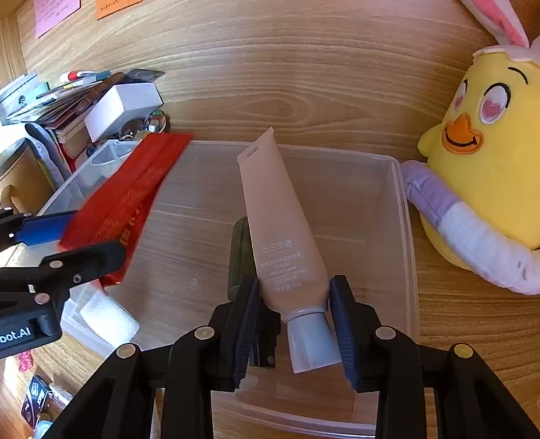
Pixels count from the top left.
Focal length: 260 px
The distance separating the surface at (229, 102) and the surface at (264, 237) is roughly 20.2 centimetres.
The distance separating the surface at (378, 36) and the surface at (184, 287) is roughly 27.1 centimetres.
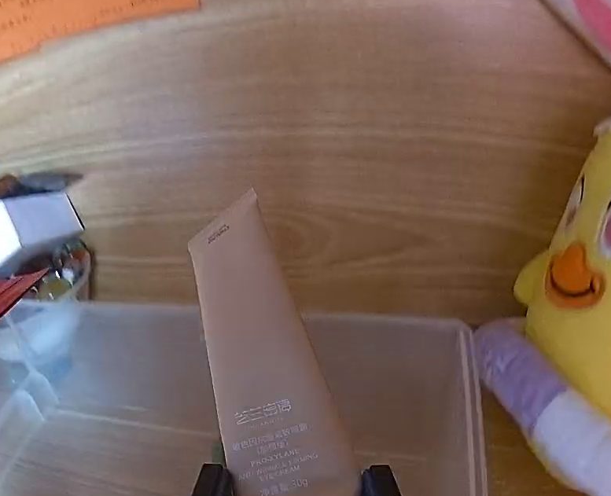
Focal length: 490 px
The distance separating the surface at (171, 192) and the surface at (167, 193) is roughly 0.3 centimetres.
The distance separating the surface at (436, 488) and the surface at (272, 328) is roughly 12.9 centimetres.
